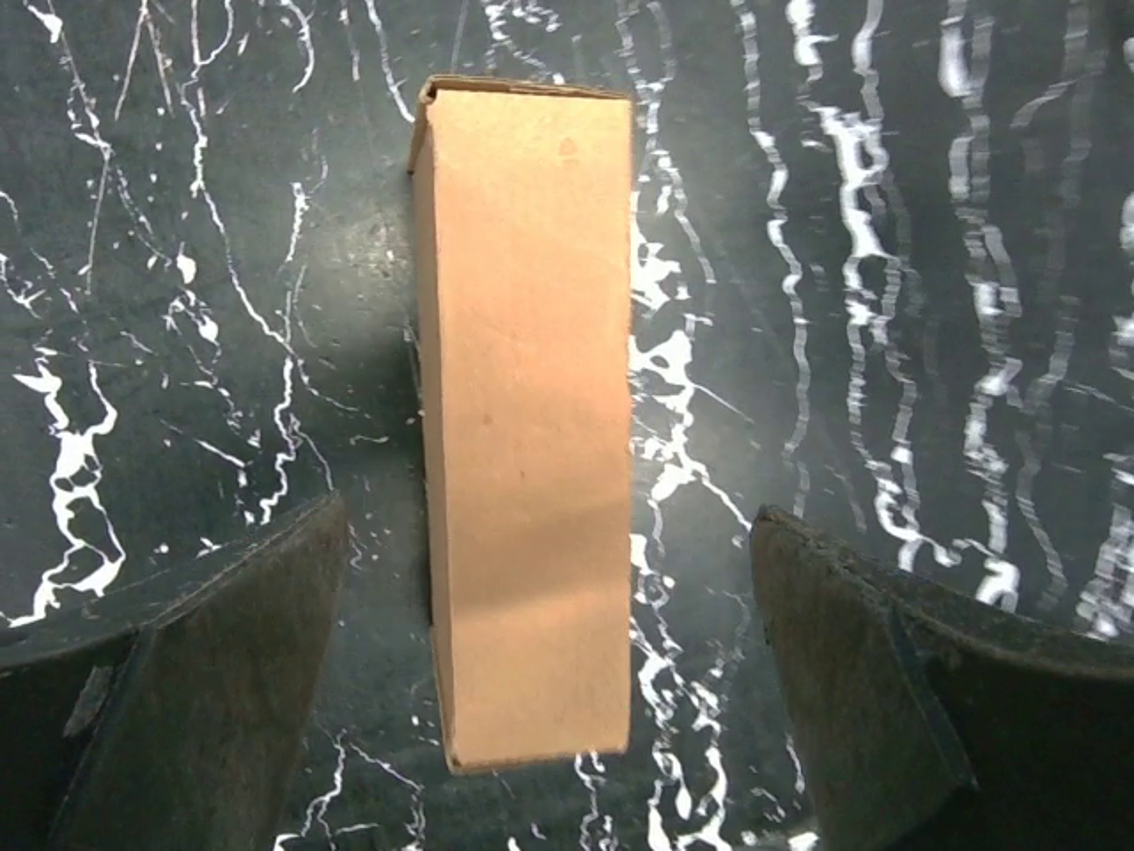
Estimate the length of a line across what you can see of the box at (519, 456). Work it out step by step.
Actual size ≈ 17.9 cm
Endpoints: (518, 763), (521, 84)
Apparent size = √((521 - 518)² + (763 - 84)²) = 679 px
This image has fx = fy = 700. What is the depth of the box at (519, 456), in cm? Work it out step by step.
Distance = focal length × actual size / apparent size = 700 × 17.9 / 679 = 18.5 cm
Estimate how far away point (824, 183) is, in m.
0.286
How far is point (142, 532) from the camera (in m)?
0.250
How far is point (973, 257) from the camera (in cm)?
30.8
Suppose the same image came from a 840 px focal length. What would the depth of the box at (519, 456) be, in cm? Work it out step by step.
Distance = focal length × actual size / apparent size = 840 × 17.9 / 679 = 22.1 cm
